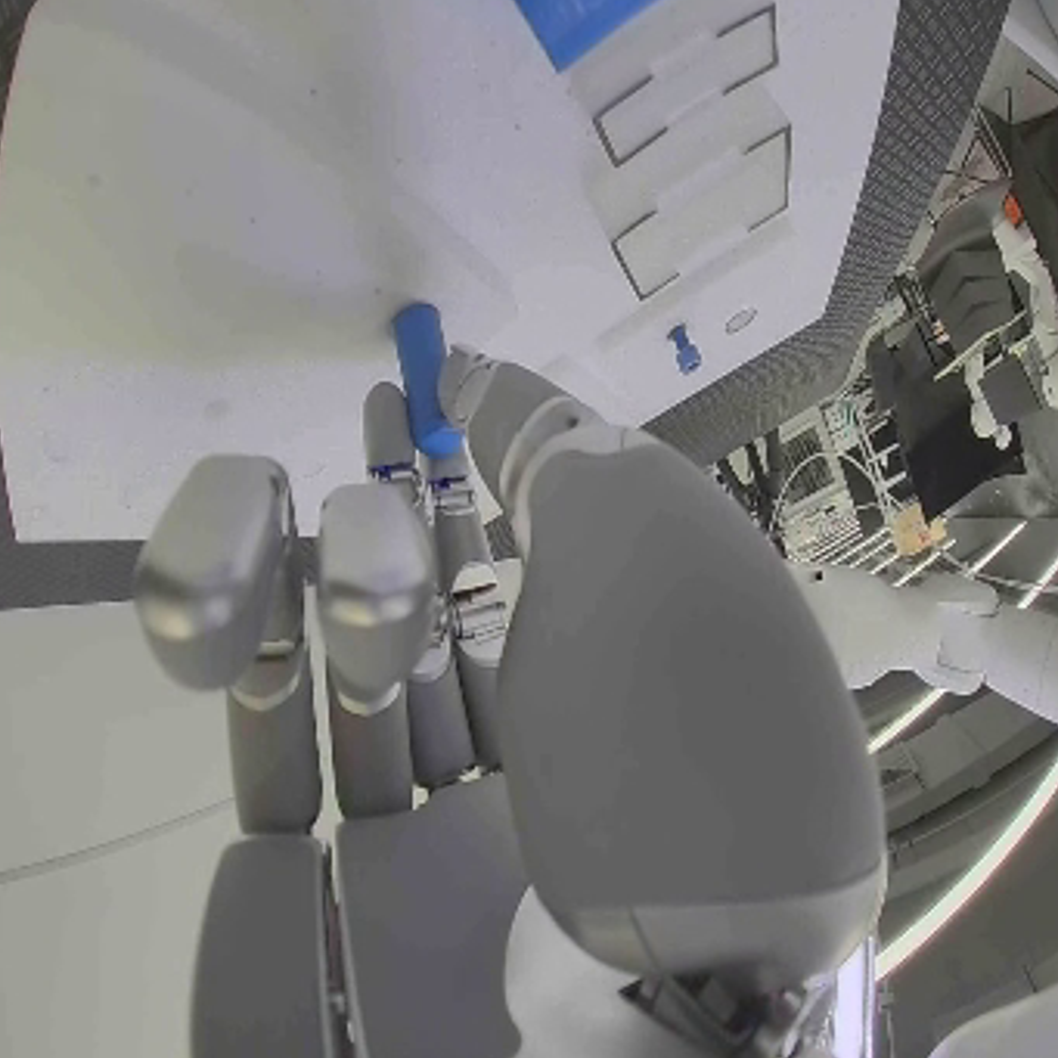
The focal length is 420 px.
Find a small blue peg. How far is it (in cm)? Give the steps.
Pixel: (417, 376)
Opposite edges: (412, 306), (441, 458)
Size in pixels = √((441 - 412)² + (458 - 306)²) = 155 px
Real size ≈ 4.6 cm
Distance from the camera = focal length × real size / size in pixels = 420 × 4.6 / 155 = 12.5 cm
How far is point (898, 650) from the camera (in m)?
0.339
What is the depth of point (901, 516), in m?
2.350
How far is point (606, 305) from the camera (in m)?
0.183
